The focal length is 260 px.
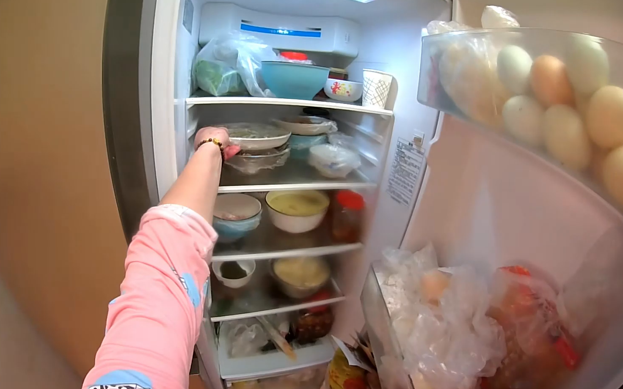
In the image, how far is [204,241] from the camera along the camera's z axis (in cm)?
29.8

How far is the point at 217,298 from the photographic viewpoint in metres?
0.970

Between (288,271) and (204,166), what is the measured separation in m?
0.619

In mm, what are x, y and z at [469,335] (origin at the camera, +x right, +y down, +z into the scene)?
(193, 163, 235)

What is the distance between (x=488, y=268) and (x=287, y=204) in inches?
21.55

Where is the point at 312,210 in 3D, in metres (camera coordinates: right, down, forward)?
(0.004, 0.043, 0.715)

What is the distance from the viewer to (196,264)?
0.276 meters

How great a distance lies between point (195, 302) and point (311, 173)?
59.1cm

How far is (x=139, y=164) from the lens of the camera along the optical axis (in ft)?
0.933

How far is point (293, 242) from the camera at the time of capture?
0.983 m

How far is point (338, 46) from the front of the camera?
0.632 meters

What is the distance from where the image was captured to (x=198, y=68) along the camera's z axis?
459 millimetres

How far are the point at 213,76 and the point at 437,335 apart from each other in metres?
0.565

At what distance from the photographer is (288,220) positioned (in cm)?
67.8

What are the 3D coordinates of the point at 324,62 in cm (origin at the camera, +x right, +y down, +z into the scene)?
(5.0, -45.2, 81.8)

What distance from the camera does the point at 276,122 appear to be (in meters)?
0.639

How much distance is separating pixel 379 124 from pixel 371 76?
12.4 centimetres

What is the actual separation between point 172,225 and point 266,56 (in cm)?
44.9
